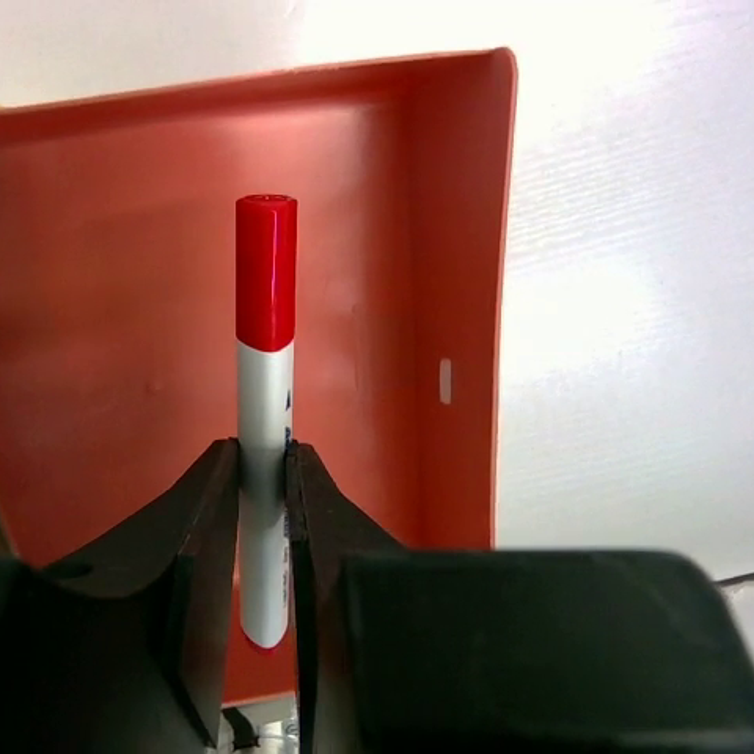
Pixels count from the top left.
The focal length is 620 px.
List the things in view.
Marker, tray, gripper, white surface
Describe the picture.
A dark gripper holds a white marker with a red cap upright over a red-orange tray on a white surface.
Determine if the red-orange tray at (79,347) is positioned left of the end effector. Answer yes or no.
yes
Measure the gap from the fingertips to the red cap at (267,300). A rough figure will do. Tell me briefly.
Approximately 0.05 m.
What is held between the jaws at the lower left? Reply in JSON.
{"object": "marker"}
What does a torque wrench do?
It tightens a bolt or nut to a set amount of torque.
